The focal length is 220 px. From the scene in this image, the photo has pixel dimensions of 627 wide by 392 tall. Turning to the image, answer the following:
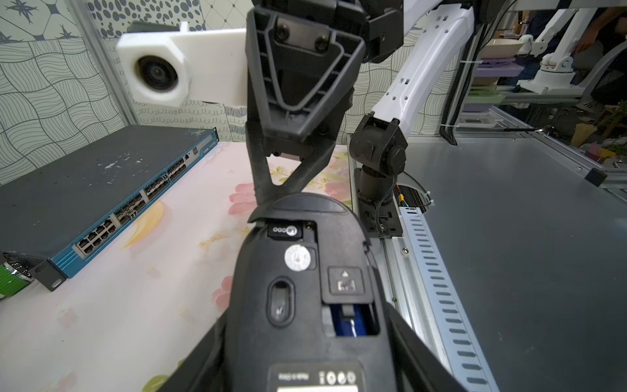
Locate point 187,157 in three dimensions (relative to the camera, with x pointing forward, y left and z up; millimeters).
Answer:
(557, 307, 77)

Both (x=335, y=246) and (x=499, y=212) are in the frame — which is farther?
(x=499, y=212)

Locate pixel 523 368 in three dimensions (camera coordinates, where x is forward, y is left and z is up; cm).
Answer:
(23.0, -22.5, -17.4)

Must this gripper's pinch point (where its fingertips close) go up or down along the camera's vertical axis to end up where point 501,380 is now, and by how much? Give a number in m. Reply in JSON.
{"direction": "down", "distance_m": 0.130}

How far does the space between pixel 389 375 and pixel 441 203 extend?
1.456ft

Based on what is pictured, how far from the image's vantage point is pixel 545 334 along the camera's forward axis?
9.98 inches

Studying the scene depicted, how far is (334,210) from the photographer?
9.5cm

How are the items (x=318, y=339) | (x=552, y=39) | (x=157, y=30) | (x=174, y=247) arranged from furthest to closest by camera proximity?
(x=552, y=39) → (x=174, y=247) → (x=157, y=30) → (x=318, y=339)

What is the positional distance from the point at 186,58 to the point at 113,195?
41.3cm

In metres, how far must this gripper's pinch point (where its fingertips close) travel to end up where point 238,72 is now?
0.138

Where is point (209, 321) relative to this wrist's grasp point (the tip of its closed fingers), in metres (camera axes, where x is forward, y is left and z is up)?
(0.180, 0.125, -0.103)

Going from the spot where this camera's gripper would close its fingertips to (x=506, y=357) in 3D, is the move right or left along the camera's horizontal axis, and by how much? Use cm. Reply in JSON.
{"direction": "right", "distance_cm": 21.4}

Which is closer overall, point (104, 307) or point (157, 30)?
point (157, 30)

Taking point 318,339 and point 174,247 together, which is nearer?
point 318,339

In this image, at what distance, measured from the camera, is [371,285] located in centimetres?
7.7

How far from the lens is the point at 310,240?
0.283 ft

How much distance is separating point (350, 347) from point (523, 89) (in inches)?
53.57

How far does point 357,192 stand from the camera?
45.3cm

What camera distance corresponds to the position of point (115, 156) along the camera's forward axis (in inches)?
21.03

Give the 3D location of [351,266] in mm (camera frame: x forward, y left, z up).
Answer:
(80, -15, -26)

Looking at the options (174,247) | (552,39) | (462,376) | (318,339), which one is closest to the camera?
(318,339)

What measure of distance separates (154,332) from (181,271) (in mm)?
80

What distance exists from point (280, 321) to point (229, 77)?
13.9cm

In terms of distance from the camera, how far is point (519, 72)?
64.4 cm

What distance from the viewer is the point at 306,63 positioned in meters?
0.119

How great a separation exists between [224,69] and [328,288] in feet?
0.452

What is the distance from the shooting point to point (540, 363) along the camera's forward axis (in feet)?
0.766
